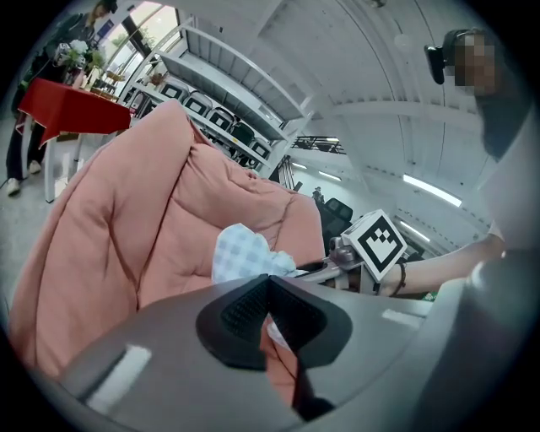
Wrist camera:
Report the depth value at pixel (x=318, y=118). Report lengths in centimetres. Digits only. 313.5
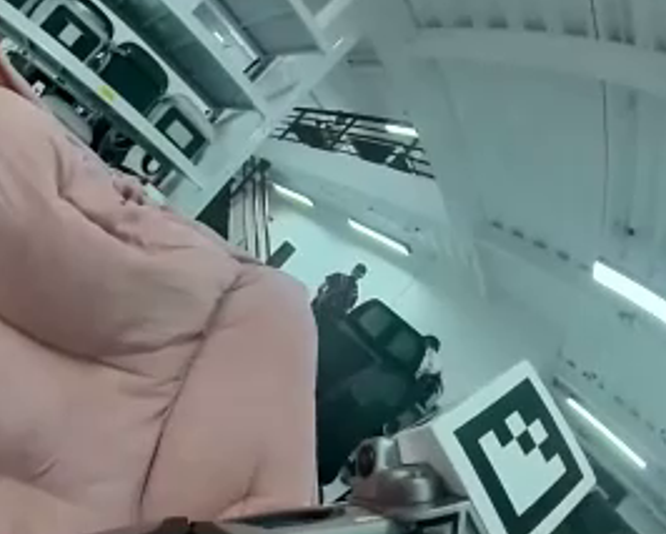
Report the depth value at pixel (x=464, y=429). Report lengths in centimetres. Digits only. 14.5
